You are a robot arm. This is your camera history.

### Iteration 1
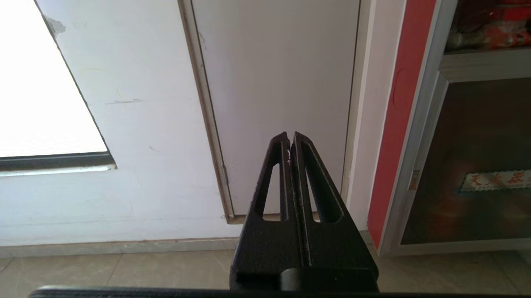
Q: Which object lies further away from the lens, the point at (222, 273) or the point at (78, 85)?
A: point at (222, 273)
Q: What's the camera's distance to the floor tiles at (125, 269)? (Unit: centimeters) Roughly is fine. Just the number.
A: 137
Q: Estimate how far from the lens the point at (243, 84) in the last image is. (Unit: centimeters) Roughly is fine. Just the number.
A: 95
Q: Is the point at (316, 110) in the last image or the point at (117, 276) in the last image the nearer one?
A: point at (316, 110) in the last image

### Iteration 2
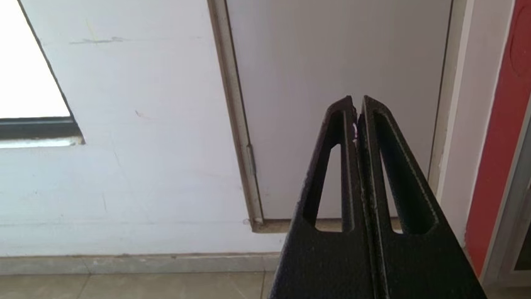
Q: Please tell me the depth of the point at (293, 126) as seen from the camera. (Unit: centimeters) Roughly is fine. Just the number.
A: 111
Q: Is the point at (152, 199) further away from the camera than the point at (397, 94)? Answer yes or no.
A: yes
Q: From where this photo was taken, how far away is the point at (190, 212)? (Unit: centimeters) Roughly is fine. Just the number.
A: 133
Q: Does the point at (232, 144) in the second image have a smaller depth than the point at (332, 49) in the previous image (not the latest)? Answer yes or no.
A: no
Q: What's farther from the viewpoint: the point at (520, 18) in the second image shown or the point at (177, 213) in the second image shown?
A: point at (177, 213) in the second image shown
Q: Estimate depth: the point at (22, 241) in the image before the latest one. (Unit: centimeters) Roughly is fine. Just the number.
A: 147
